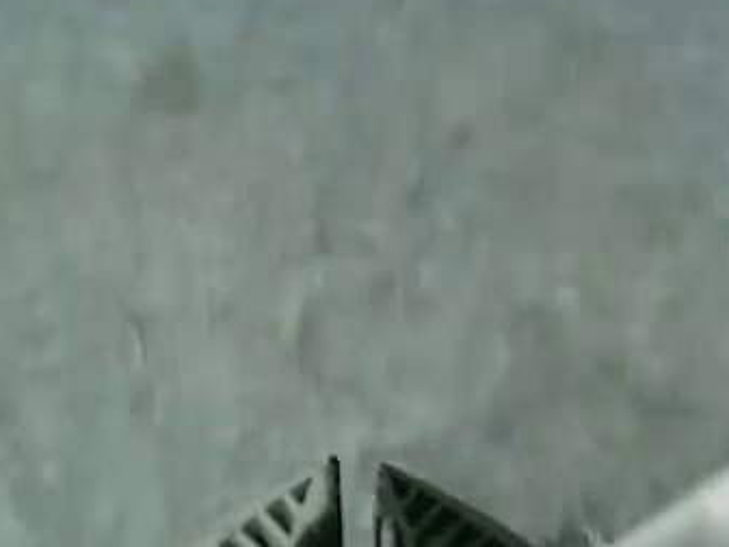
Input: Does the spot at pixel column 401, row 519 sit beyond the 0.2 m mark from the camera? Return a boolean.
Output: False
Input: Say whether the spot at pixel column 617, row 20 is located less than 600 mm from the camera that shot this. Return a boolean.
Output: True
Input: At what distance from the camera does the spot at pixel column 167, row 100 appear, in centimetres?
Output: 30.2 cm.
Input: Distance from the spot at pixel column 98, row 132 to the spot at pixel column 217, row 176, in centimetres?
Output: 4.1 cm.
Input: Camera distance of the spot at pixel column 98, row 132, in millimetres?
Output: 293 mm.
